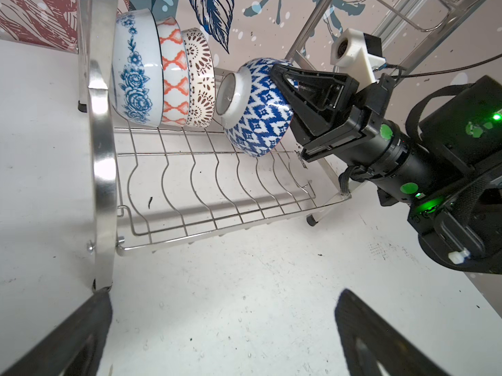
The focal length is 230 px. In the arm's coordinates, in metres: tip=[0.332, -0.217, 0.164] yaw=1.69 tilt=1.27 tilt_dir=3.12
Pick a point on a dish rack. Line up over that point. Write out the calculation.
Dish rack: pixel (180, 189)
Where the gripper would land: (145, 358)
Error right in the image ≈ 0.010 m
Error up in the image ≈ 0.168 m
Image right, in the arm's axes = (cos(yaw), sin(yaw)) = (cos(1.69), sin(1.69)) = (-0.119, 0.993)
Image up, in the arm's axes = (-sin(yaw), cos(yaw)) = (-0.993, -0.119)
Move = error right × image right + error up × image up = 0.010 × (-0.119, 0.993) + 0.168 × (-0.993, -0.119) = (-0.168, -0.010) m
Target = tip + move = (0.332, -0.217) + (-0.168, -0.010) = (0.164, -0.227) m
Length of the move = √((-0.168)² + (-0.010)²) = 0.168 m
Lined up already (within 0.02 m)? 0.168 ≥ 0.02, so no
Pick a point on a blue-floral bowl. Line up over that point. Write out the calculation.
Blue-floral bowl: pixel (137, 75)
Where the gripper would land: (145, 358)
Error right in the image ≈ -0.069 m
Error up in the image ≈ 0.178 m
Image right, in the arm's axes = (cos(yaw), sin(yaw)) = (cos(1.69), sin(1.69)) = (-0.119, 0.993)
Image up, in the arm's axes = (-sin(yaw), cos(yaw)) = (-0.993, -0.119)
Move = error right × image right + error up × image up = -0.069 × (-0.119, 0.993) + 0.178 × (-0.993, -0.119) = (-0.169, -0.090) m
Target = tip + move = (0.332, -0.217) + (-0.169, -0.090) = (0.163, -0.307) m
Length of the move = √((-0.169)² + (-0.090)²) = 0.191 m
Lined up already (within 0.02 m)? 0.191 ≥ 0.02, so no
